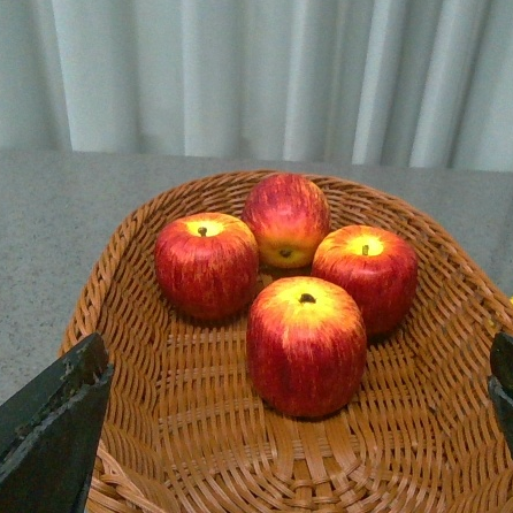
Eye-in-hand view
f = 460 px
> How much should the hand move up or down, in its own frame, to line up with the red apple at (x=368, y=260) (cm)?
For the arm to point straight at the red apple at (x=368, y=260), its up/down shift in the end effector's frame is 8.1 cm down.
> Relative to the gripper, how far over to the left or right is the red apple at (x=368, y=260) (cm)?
Approximately 6.5 cm to the right.
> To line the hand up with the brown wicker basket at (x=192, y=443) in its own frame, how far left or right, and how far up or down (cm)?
It's 3.8 cm to the left and 13.9 cm down.
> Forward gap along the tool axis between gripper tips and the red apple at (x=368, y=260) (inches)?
About 6.4 in.
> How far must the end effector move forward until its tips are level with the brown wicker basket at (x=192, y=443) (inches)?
3.0 in from the fingertips.
